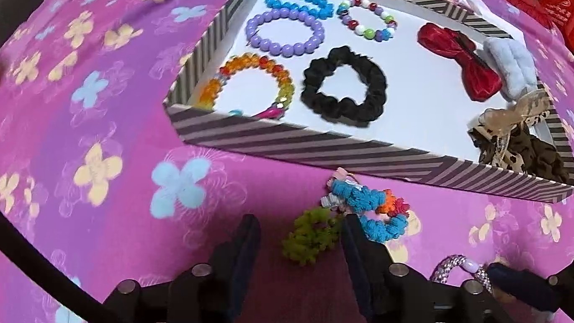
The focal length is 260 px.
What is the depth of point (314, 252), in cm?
12.2
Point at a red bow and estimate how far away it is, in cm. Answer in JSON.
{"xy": [461, 58], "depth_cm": 21.9}
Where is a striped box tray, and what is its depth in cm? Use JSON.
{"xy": [301, 142], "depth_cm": 12.6}
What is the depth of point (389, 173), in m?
0.14
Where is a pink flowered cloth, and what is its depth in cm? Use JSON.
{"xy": [91, 83], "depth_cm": 16.2}
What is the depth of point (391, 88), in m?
0.19
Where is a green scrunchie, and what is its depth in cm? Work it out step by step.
Location: (310, 236)
Opposite edges: (293, 224), (332, 247)
Apparent span = sqrt((332 - 293)^2 + (247 - 224)^2) = 45 px
Physical span ≈ 2.3 cm
Distance = focal length * physical span / apparent span = 260 * 2.3 / 45 = 13.3 cm
